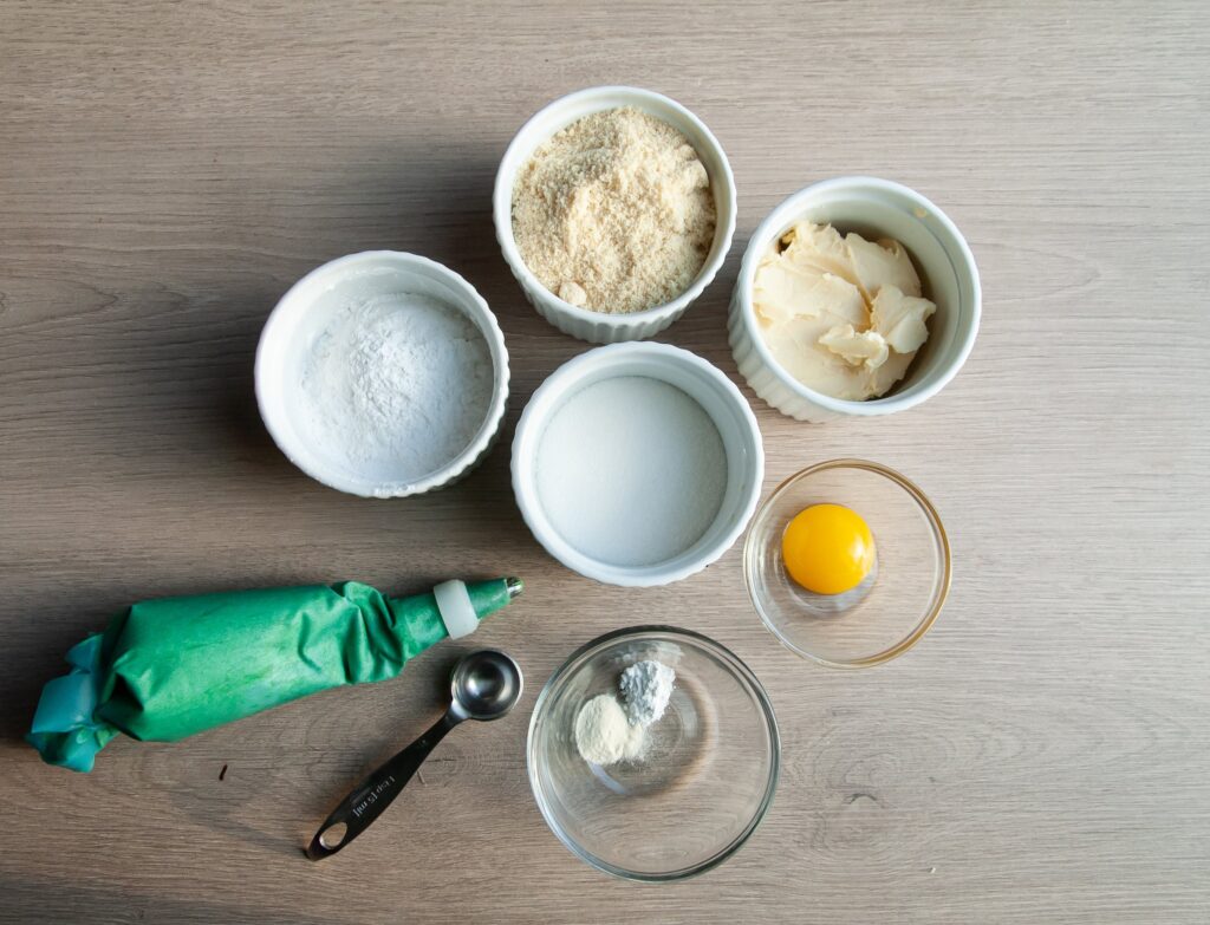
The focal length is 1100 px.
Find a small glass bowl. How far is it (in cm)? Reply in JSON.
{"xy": [674, 767], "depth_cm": 41.9}
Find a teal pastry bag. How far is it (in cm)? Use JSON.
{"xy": [240, 658], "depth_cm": 38.5}
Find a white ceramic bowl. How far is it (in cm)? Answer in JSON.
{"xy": [870, 222], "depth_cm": 41.0}
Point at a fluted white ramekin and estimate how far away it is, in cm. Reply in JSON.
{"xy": [559, 121], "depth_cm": 40.7}
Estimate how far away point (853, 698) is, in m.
0.42
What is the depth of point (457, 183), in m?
0.44
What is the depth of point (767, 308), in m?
0.40
